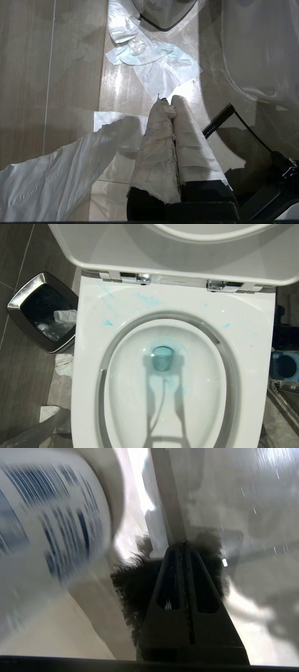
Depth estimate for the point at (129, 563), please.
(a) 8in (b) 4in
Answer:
(a)
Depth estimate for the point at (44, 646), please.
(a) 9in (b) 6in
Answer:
(a)
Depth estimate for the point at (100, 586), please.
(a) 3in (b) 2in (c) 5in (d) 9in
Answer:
(d)
